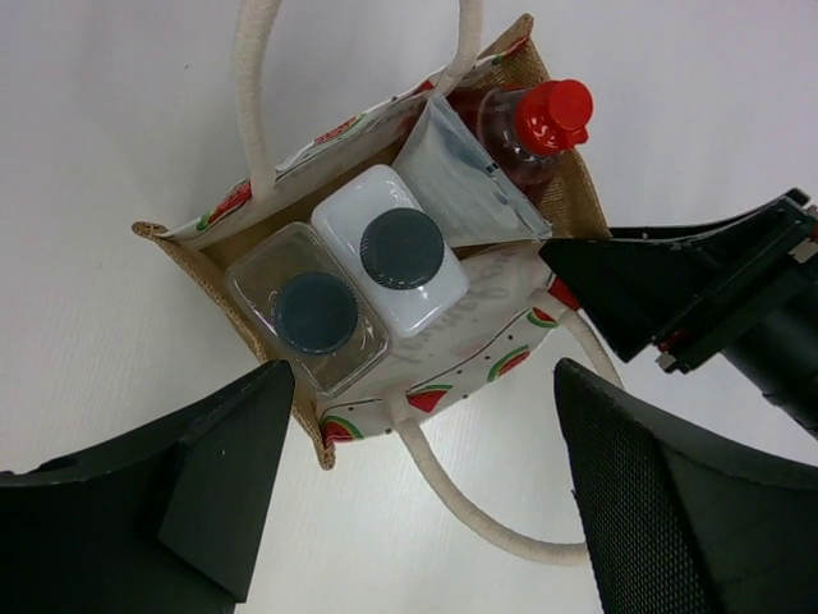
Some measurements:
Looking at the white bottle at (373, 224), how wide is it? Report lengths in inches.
My estimate is 1.7 inches.
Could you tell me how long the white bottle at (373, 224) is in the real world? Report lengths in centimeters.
Approximately 7.2 centimeters.
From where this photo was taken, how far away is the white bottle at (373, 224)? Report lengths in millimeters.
Roughly 207 millimeters.
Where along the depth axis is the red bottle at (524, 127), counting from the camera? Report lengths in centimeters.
The red bottle at (524, 127) sits about 21.2 centimeters away.
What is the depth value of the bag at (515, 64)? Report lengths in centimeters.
Approximately 25.3 centimeters.
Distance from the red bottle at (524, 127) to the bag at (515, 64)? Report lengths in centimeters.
Approximately 6.3 centimeters.
